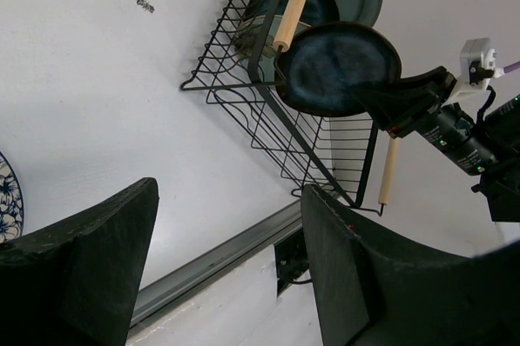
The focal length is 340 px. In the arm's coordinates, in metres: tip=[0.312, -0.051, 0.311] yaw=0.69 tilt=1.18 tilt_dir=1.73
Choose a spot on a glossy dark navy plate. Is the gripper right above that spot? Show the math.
Glossy dark navy plate: pixel (337, 68)
Where the gripper would land: (14, 171)
Gap right in the picture: about 0.364 m
Gap up in the picture: about 0.150 m
Picture right, in the arm's axes = (cos(yaw), sin(yaw)) = (cos(0.69), sin(0.69)) = (0.771, 0.637)
Picture up, in the arm's axes = (-sin(yaw), cos(yaw)) = (-0.637, 0.771)
Move = gap right * picture right + gap up * picture up = 0.364 * (0.771, 0.637) + 0.150 * (-0.637, 0.771) = (0.185, 0.348) m
New position = tip + move = (0.312, -0.051) + (0.185, 0.348) = (0.497, 0.297) m
Length of the move = sqrt(0.185^2 + 0.348^2) = 0.394 m
Lined up (within 0.02 m)? 0.394 >= 0.02, so no
